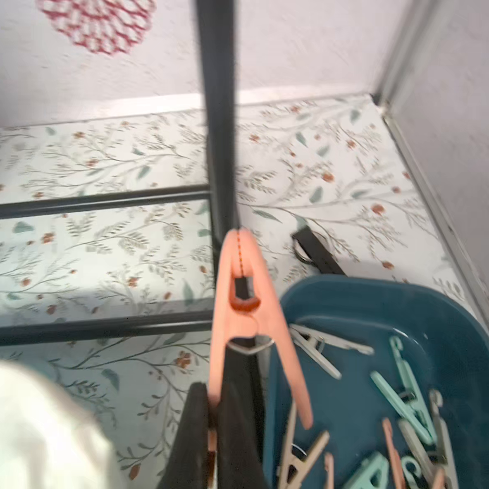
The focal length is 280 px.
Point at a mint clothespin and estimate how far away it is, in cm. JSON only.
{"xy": [413, 409], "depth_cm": 23.5}
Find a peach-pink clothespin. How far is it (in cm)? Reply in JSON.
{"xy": [236, 261], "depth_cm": 10.7}
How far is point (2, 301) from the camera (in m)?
0.333
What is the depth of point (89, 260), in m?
0.352
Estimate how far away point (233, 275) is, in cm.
10.7
